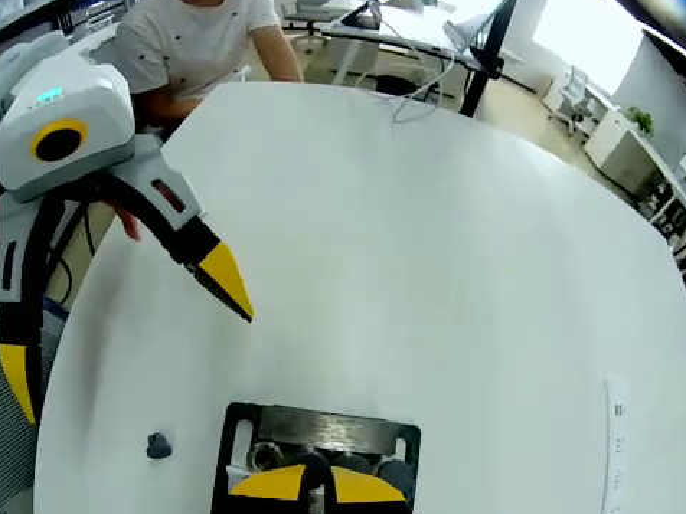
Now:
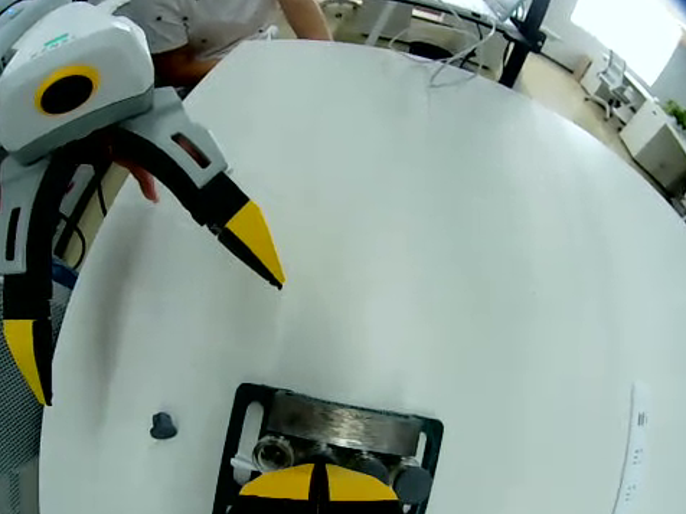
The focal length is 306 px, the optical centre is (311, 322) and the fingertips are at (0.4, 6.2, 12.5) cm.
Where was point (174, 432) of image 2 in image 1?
[169, 451]
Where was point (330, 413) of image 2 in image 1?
[315, 420]
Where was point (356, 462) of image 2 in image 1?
[341, 461]
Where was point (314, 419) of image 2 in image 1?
[301, 427]
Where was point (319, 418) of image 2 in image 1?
[305, 425]
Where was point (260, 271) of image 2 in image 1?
[231, 306]
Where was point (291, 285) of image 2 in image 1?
[263, 315]
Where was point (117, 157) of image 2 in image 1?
[103, 197]
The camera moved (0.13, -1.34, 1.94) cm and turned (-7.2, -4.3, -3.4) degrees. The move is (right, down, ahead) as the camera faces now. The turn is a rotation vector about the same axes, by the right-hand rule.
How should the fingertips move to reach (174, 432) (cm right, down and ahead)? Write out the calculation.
Same point in image 1: (169, 451)
Lens distortion: too large to triangulate
Estimated depth: about 18.2 cm
Right of the camera: about -9.2 cm
Down from the camera: about 7.4 cm
From the fingertips = (right, down, depth) - fingertips = (-9.2, 7.4, 18.2) - (0.4, 6.2, 12.5) = (-9.6, 1.2, 5.7) cm
Between the fingers? no
